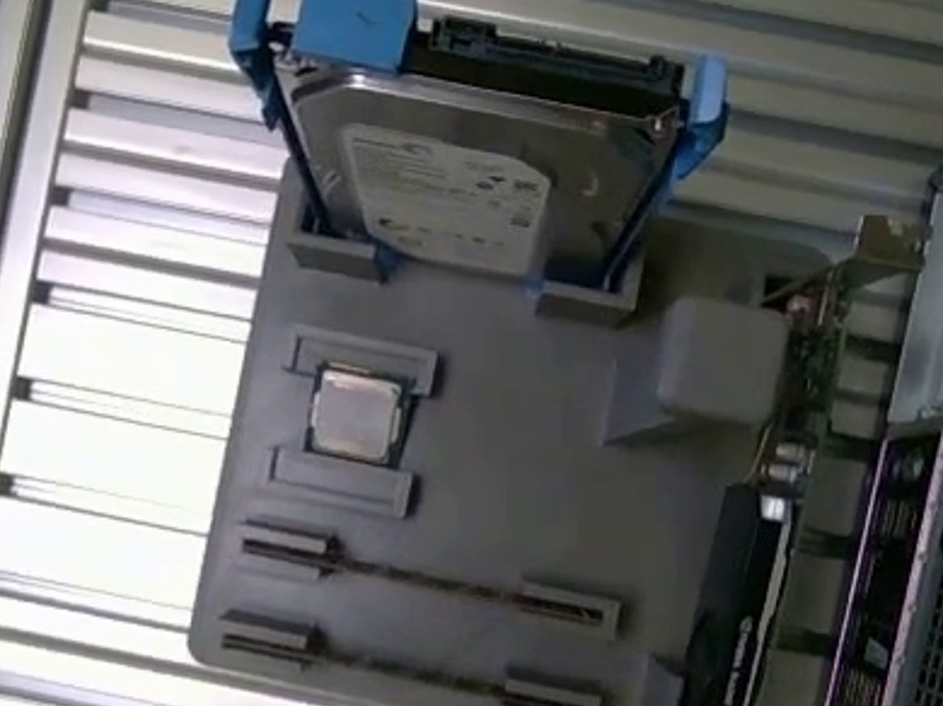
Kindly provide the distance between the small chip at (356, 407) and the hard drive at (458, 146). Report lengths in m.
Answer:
~0.13 m.
